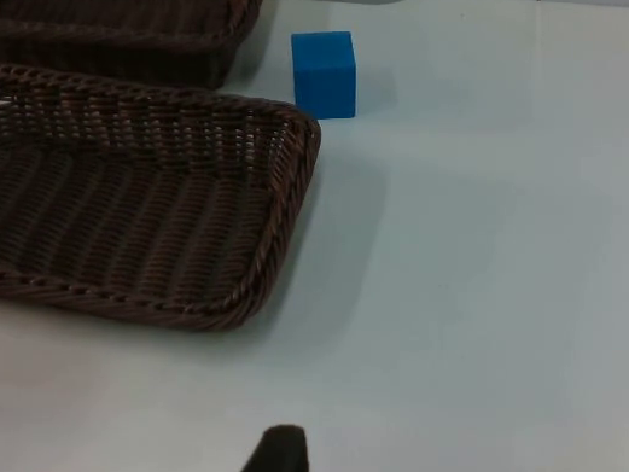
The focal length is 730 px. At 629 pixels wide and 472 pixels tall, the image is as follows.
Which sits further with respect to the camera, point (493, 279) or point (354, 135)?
point (354, 135)

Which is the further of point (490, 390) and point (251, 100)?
point (251, 100)

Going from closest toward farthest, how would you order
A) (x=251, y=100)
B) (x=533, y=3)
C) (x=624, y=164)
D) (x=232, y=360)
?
(x=232, y=360) → (x=251, y=100) → (x=624, y=164) → (x=533, y=3)

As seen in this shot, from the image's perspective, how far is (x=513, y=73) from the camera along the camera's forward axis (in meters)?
0.648

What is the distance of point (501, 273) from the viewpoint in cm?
49.3

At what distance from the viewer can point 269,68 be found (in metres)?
0.661

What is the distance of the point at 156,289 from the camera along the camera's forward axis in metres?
0.475

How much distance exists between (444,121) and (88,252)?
298 millimetres

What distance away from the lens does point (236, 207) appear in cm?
52.4

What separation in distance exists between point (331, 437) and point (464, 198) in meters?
0.218

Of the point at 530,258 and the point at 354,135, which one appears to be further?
the point at 354,135

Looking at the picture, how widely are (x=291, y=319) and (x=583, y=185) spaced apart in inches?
9.72

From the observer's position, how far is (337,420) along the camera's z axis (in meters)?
0.421

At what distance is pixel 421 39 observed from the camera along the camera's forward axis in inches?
27.04

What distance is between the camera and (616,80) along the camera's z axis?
0.636 meters

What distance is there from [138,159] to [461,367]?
28.3cm

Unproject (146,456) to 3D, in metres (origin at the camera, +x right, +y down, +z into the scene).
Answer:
(-0.094, 0.124, 0.411)

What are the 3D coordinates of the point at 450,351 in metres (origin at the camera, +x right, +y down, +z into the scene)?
(0.085, 0.072, 0.452)

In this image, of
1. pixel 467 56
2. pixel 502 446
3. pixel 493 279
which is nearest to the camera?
pixel 502 446

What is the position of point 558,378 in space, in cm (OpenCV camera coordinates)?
(14.7, 8.6, 43.6)

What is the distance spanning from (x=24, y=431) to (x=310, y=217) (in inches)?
9.17

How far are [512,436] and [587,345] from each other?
3.30 inches

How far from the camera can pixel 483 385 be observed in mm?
434
